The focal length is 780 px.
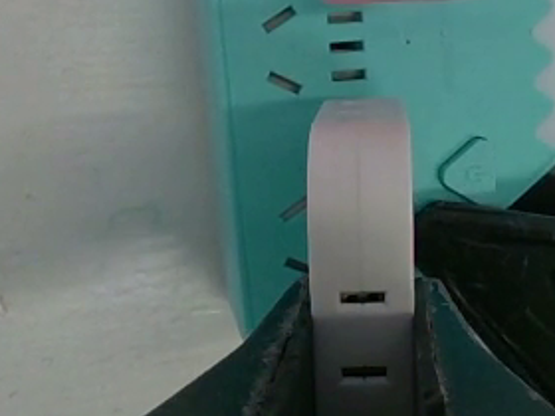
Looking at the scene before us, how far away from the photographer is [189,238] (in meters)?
0.210

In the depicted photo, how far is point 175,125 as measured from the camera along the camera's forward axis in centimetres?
20.0

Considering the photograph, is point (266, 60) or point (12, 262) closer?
point (266, 60)

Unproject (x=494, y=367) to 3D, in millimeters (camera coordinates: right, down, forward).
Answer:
(27, 20, 96)

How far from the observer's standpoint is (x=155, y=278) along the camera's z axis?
21.0 centimetres

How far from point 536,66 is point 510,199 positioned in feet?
0.103

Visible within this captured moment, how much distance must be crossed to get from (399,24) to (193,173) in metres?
0.070

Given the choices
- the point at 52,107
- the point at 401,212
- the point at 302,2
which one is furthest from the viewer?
the point at 52,107

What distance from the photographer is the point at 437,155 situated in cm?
17.0

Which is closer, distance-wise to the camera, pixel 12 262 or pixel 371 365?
pixel 371 365

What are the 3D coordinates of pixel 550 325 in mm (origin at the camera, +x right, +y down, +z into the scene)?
(61, 27, 168)

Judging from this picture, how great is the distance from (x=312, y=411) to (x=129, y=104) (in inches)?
3.83

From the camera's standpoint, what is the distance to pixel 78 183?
0.197 meters

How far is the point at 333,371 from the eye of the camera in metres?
0.122

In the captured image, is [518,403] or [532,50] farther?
[532,50]

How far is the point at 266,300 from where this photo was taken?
0.175m

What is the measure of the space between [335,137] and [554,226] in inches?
2.78

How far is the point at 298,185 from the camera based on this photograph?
169 mm

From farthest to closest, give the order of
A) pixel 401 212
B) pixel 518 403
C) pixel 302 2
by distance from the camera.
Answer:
pixel 302 2 → pixel 401 212 → pixel 518 403

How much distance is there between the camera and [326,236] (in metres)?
0.118

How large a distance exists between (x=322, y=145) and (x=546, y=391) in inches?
3.55

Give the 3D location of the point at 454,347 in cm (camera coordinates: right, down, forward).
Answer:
(2.4, 1.9, 10.4)
